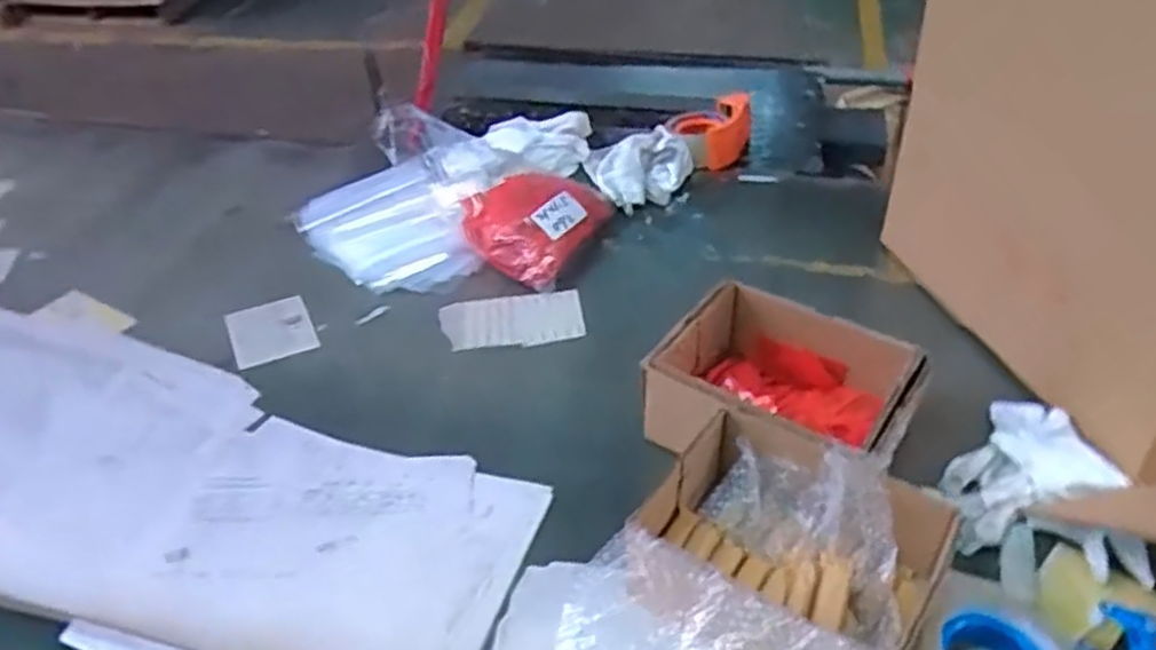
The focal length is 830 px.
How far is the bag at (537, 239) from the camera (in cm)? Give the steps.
Edge pixels: (574, 180), (497, 271)
True size ~ 14.4 cm
Apparent size = sqrt((574 - 497)**2 + (271 - 180)**2) = 119 px
Distance = focal length * true size / apparent size = 830 * 14.4 / 119 = 100.4 cm
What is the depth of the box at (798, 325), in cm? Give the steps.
Edge pixels: (640, 367), (928, 374)
True size ~ 25.3 cm
Apparent size = sqrt((928 - 640)**2 + (374 - 367)**2) = 288 px
Distance = focal length * true size / apparent size = 830 * 25.3 / 288 = 72.9 cm
